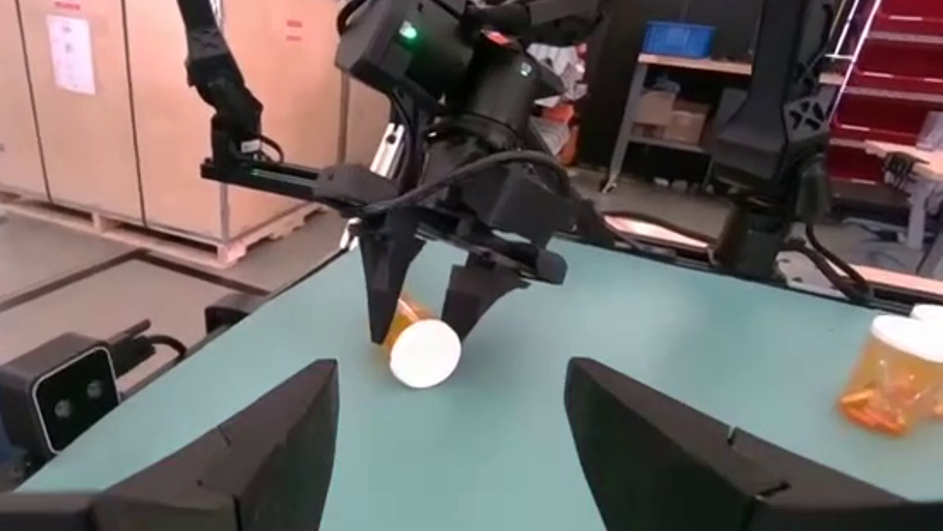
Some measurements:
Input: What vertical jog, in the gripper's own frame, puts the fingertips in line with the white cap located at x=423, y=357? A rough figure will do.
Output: 11 cm down.
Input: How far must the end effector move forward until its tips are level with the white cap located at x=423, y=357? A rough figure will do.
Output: About 21 cm.
